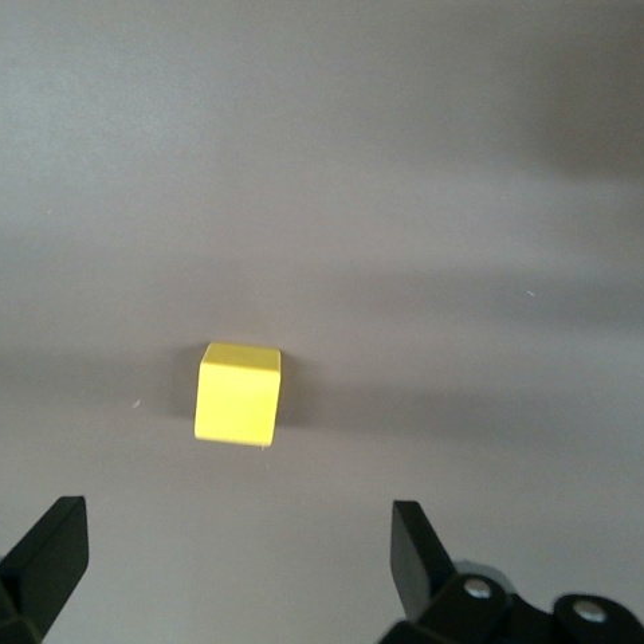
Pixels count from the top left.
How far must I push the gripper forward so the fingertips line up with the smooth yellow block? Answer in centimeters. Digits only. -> 15.7
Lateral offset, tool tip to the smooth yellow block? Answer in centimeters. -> left by 1.1
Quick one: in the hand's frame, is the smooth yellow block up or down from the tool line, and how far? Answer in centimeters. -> up by 1.0
